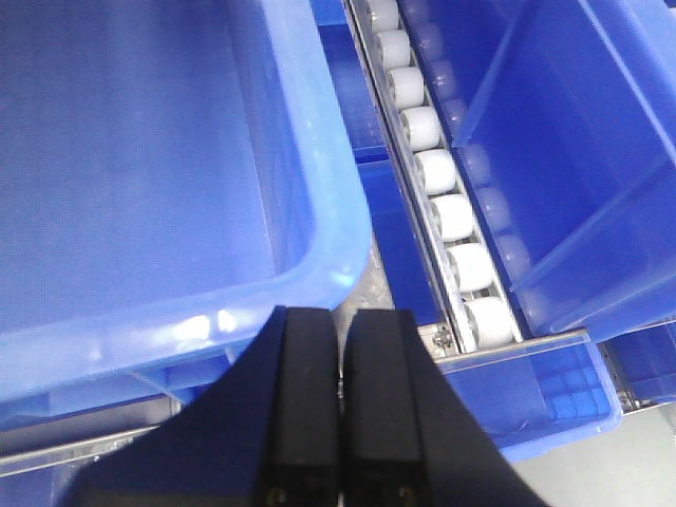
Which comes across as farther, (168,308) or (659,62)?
(659,62)

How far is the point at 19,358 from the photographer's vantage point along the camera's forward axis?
0.395ft

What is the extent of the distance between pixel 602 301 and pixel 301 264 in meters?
0.176

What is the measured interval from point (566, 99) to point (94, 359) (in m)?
0.213

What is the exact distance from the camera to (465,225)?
13.52 inches

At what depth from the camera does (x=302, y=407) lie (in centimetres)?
8.5

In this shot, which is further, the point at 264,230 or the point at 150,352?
the point at 264,230

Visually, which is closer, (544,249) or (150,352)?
(150,352)

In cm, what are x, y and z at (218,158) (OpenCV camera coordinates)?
(-6.8, -4.5, 32.8)

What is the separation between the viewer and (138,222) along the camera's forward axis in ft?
0.999

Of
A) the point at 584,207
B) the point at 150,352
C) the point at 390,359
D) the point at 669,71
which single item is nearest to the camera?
the point at 390,359

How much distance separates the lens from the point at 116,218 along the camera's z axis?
305 mm

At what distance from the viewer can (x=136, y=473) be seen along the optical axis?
61 millimetres

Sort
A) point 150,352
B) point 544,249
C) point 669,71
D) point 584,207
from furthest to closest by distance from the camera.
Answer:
1. point 544,249
2. point 584,207
3. point 669,71
4. point 150,352

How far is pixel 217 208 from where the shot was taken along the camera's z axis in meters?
0.312

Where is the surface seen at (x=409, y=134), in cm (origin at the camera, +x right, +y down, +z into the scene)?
(6.0, -6.9, 37.5)

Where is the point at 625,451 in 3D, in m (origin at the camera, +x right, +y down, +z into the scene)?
(0.562, 0.416, 0.982)

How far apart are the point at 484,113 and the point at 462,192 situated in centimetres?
6.2

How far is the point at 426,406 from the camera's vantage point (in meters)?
0.085

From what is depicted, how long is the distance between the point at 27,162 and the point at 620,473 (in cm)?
109.8

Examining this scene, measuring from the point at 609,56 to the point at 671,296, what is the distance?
102mm

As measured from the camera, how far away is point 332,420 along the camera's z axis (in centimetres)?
8.2

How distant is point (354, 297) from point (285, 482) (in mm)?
229
